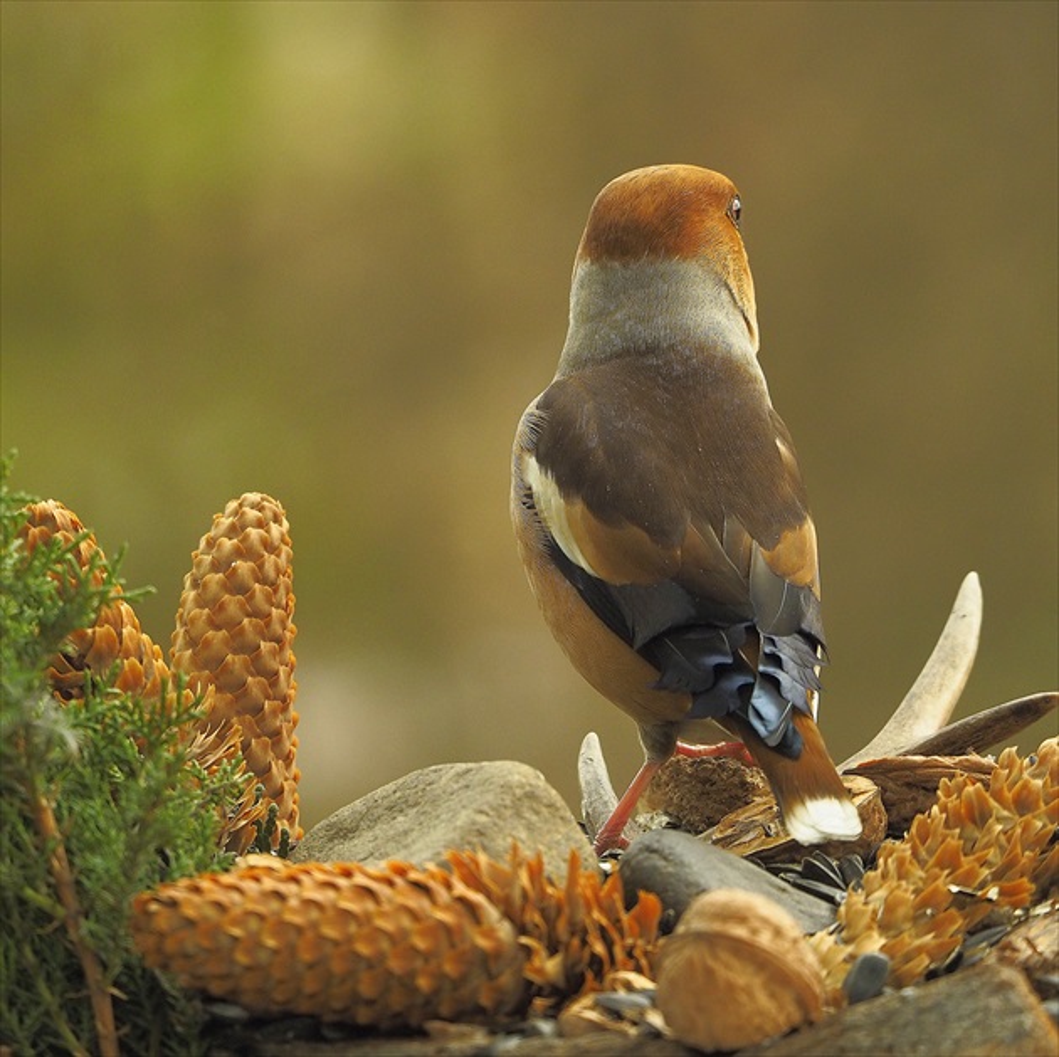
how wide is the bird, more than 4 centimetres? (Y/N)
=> Y.
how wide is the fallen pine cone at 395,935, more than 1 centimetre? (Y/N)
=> Y.
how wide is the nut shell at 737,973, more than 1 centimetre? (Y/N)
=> Y.
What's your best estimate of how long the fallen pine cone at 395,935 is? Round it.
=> 10 centimetres.
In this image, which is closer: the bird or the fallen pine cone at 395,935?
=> The fallen pine cone.
